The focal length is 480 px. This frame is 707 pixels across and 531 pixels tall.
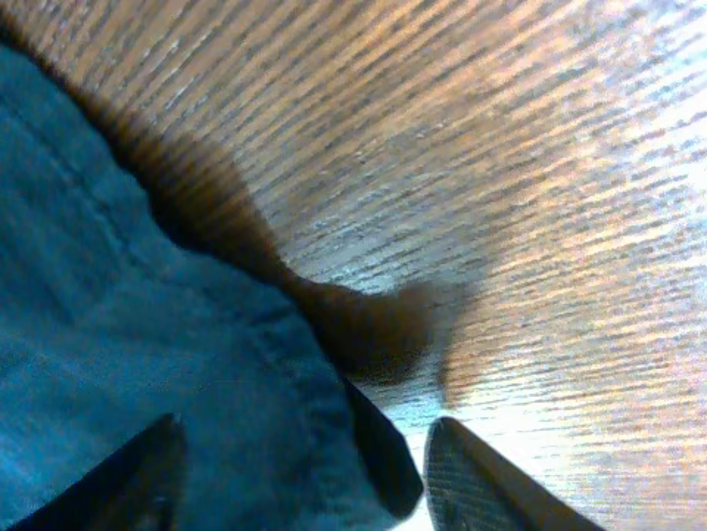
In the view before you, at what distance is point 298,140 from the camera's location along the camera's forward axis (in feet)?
0.232

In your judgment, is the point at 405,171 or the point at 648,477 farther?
the point at 648,477

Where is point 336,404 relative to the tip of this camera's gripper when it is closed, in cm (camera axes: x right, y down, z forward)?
(0.6, -0.7, 0.1)

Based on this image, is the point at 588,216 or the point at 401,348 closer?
the point at 588,216

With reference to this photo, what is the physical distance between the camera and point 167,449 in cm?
7.9

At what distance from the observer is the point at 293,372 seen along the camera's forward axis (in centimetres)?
9.3

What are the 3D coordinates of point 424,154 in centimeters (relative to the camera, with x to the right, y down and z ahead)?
(1.0, -1.5, 6.7)

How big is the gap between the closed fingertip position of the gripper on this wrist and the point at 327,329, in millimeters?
22

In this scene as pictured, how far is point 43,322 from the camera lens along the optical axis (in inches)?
4.00

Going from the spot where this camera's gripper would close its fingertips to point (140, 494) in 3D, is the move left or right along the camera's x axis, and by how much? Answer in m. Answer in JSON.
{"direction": "left", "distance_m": 0.022}

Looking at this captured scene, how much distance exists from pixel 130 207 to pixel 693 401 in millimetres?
98

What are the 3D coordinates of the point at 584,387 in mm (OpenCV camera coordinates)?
(39, 21, 85)

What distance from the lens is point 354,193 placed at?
0.074 meters

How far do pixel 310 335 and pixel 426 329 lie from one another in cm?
2.2

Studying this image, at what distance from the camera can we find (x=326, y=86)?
0.211 feet

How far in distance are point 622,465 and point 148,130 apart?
0.344 ft

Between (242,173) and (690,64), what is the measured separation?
2.31 inches

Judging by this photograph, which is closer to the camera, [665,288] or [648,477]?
[665,288]

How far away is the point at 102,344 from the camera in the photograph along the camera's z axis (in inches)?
3.98

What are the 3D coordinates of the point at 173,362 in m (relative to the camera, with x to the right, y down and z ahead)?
(-0.039, 0.021, 0.100)

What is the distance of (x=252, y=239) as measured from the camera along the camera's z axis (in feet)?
0.281

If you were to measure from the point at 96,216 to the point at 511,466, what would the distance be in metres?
0.081

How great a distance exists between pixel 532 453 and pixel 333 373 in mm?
44

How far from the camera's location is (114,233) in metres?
0.084
